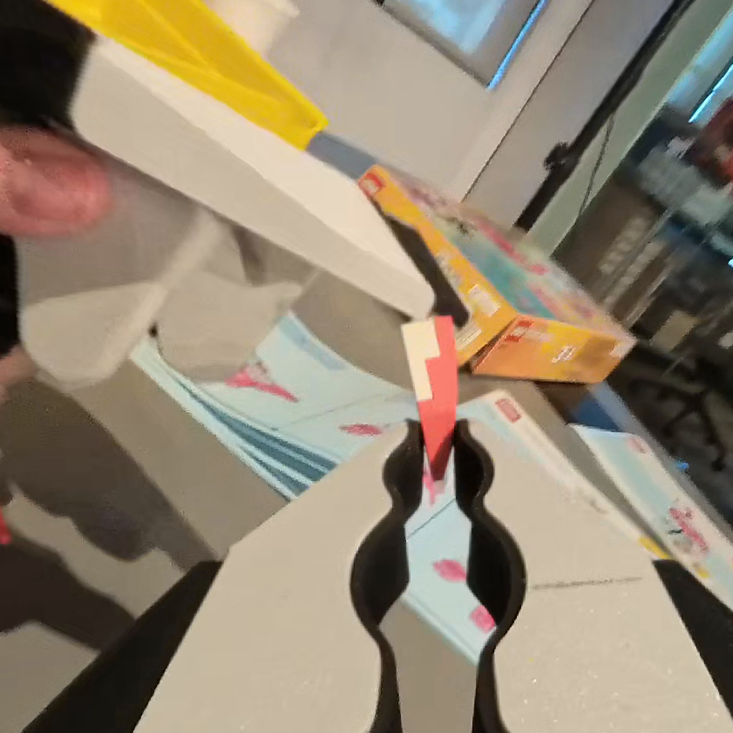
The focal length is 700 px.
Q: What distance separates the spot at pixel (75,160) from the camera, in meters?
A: 0.134 meters.
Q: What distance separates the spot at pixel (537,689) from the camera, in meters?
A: 0.070 meters.
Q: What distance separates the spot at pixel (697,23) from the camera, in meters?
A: 3.390 meters.
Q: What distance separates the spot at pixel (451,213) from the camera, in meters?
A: 0.642 meters.
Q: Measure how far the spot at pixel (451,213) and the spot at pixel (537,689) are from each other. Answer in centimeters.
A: My estimate is 59.7 centimeters.
